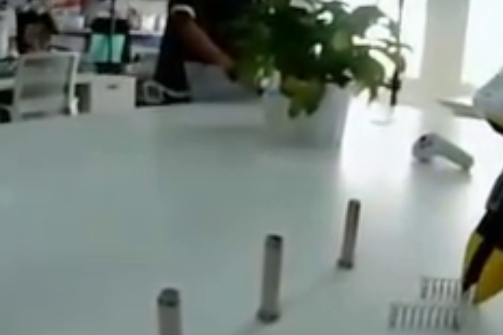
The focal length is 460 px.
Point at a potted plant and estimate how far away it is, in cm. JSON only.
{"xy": [309, 50], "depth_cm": 84.8}
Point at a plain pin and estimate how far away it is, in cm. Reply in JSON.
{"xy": [169, 303], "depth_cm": 19.8}
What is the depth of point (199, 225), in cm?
45.3
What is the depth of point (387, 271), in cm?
38.9
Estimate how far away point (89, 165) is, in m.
0.648
